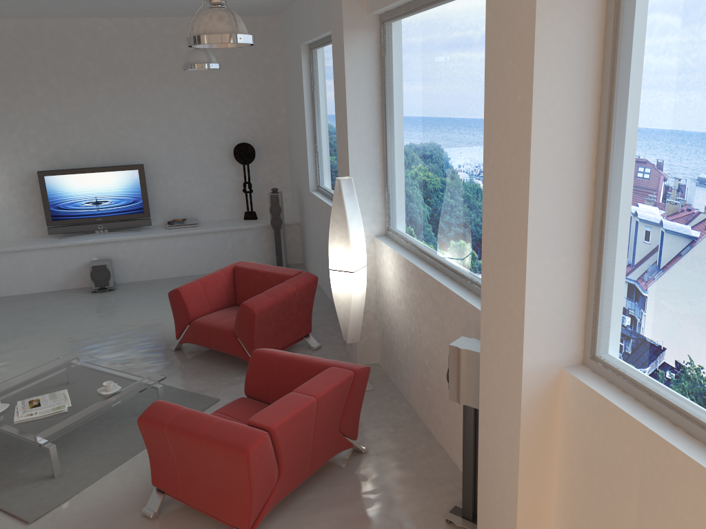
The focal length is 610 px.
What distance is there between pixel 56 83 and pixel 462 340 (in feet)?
23.8

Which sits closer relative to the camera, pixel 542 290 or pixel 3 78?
pixel 542 290

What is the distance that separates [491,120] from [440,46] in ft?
4.64

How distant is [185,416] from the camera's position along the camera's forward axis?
3.46m

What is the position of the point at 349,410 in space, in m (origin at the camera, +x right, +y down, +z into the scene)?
(-0.02, 0.94, 3.92)

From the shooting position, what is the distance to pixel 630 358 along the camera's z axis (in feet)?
8.11

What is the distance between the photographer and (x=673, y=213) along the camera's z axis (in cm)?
217

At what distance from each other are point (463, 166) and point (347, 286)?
1542 mm

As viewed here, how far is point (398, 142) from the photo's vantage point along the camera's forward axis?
191 inches

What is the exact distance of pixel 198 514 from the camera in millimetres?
3700

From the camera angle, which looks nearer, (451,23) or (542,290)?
(542,290)

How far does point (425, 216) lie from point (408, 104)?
0.85 m

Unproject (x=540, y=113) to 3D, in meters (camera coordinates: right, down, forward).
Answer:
(0.73, -0.59, 2.38)

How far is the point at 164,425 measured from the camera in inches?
136

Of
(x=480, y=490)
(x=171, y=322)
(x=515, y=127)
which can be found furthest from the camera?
(x=171, y=322)

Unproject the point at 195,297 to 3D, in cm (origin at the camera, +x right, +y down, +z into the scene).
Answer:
(-152, 32, 591)

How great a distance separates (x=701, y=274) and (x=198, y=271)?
7.45 metres

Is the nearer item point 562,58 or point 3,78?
point 562,58

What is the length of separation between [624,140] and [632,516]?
1.46 m

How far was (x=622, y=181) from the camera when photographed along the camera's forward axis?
240 centimetres

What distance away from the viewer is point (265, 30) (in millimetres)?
8700

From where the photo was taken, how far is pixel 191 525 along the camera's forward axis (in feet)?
11.8

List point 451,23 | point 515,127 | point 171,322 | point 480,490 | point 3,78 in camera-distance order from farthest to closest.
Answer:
1. point 3,78
2. point 171,322
3. point 451,23
4. point 480,490
5. point 515,127
